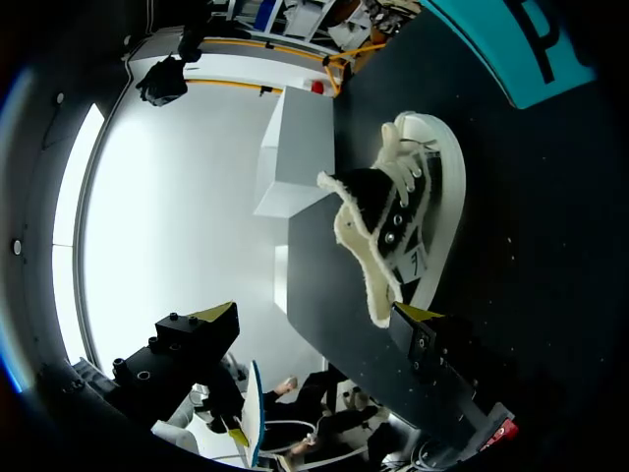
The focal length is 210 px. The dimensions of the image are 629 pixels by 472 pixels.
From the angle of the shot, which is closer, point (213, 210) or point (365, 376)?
point (365, 376)

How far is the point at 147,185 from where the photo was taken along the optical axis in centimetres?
122.5

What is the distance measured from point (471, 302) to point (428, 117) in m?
0.205

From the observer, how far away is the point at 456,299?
0.181 meters

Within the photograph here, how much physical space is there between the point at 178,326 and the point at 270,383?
1987mm

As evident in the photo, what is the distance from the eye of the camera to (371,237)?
17.4 centimetres

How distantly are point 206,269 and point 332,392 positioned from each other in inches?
68.06

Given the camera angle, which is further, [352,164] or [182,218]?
[182,218]

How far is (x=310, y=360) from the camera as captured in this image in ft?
5.469

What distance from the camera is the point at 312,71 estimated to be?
167.8cm

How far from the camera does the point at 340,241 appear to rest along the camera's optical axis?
247 mm

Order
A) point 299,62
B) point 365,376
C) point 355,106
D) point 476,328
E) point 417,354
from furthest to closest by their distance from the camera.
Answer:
point 299,62 > point 355,106 > point 365,376 > point 476,328 > point 417,354

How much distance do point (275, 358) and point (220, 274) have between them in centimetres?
86.3

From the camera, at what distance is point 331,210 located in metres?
0.476

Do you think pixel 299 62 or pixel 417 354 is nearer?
pixel 417 354

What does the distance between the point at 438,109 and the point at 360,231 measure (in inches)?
8.06

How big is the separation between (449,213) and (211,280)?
1.573 meters

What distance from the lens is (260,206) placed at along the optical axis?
1.984ft

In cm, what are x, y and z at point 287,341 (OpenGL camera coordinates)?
(-24.0, -92.3, -160.0)

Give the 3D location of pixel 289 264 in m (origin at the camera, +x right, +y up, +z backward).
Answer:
(-0.097, -0.112, -0.765)

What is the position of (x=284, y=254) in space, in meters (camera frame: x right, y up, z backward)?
(-0.210, -0.137, -1.393)

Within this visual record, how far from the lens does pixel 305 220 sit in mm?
633

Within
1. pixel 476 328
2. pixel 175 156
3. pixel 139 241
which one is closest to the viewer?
pixel 476 328
